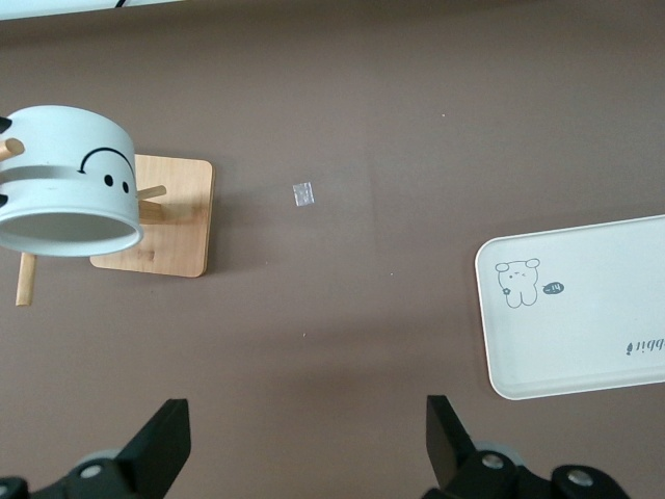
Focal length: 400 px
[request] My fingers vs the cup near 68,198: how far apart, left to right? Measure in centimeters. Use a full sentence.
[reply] To line the gripper up with the cup near 68,198, it needs to move 16.6 cm to the left.
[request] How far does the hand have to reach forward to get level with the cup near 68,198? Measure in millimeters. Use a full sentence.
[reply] Projected onto the approach axis, the distance from the fingertips to the cup near 68,198 comes to 106 mm.
